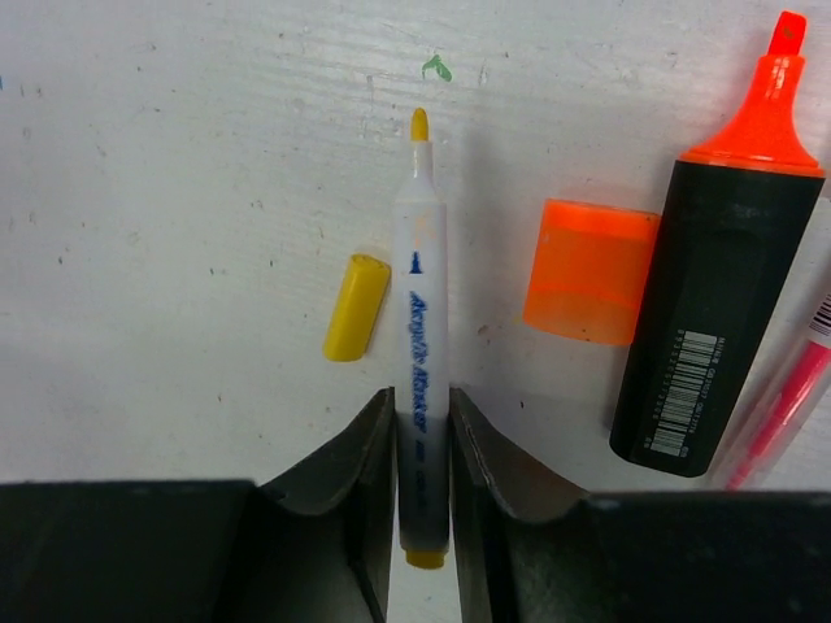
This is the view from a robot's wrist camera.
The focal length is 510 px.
larger of pair the yellow cap at pixel [361, 288] and the white pen ... white pen
the yellow cap at pixel [361, 288] → the white pen at pixel [420, 213] length (mm) ... 39
the white pen depth from viewpoint (mm) ... 112
the white pen span across (mm) ... 11
